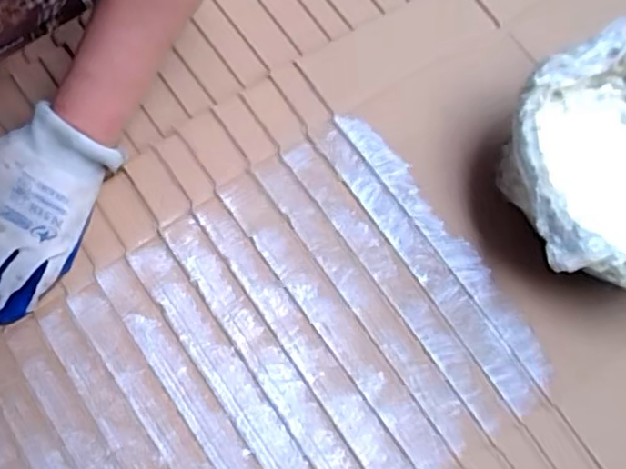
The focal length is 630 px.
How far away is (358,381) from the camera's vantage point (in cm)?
46.1

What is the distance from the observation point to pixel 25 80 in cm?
49.7

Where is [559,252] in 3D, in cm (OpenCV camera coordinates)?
(14.9, 1.1, 44.2)

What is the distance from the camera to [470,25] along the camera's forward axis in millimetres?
583

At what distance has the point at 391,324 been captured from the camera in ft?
1.556

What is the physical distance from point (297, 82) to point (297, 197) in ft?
0.329

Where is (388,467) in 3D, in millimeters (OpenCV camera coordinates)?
(46, 159, 450)

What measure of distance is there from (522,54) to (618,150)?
0.354 feet

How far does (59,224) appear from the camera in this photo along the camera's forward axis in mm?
414

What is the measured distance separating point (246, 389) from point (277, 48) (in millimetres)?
283

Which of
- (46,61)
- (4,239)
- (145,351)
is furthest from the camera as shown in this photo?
(46,61)

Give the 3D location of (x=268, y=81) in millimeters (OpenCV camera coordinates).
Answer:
(-39, -126, 517)

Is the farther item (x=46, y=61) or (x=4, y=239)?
(x=46, y=61)

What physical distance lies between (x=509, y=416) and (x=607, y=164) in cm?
22.3

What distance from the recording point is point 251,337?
0.452 meters

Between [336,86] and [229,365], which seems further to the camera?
[336,86]

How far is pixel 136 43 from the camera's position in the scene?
400mm

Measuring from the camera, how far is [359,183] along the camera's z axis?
0.502m

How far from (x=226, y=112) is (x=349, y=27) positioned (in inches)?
5.37

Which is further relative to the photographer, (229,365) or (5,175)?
(229,365)

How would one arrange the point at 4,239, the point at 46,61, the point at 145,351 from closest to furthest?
the point at 4,239 < the point at 145,351 < the point at 46,61

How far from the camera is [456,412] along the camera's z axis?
470mm

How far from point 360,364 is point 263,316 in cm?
7.6
